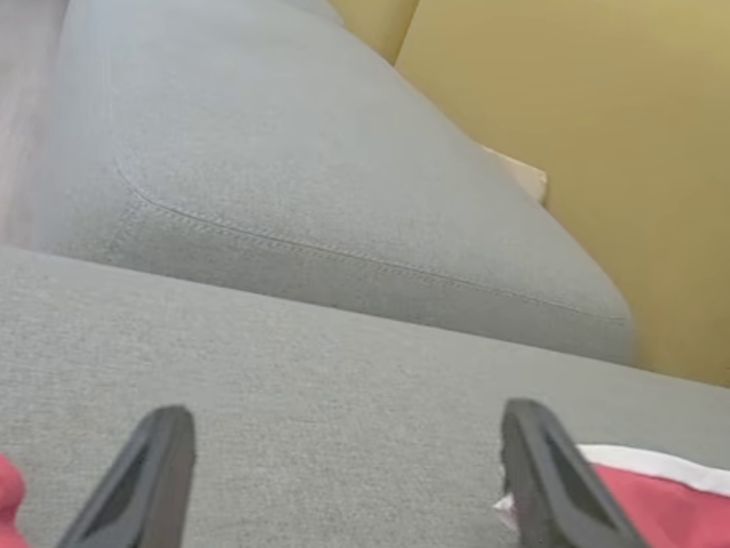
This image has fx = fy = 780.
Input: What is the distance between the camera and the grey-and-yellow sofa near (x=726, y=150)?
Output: 82.1 centimetres
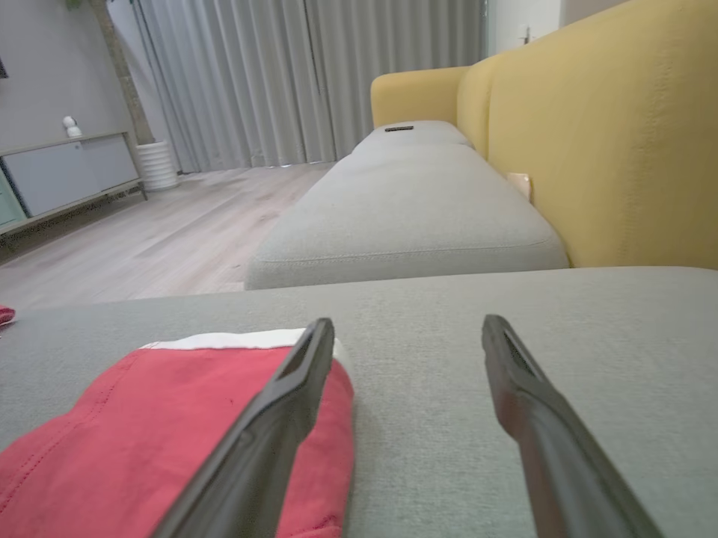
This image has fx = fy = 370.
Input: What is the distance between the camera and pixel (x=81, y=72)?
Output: 292.9 centimetres
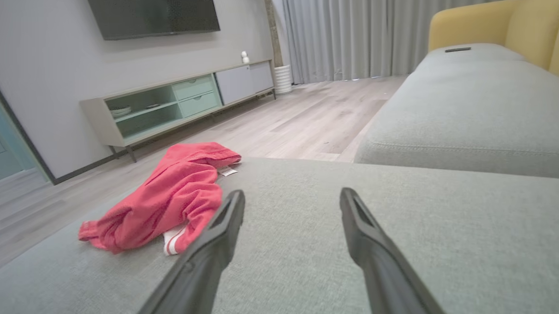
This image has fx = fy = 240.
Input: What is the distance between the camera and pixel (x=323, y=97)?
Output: 280.8 centimetres
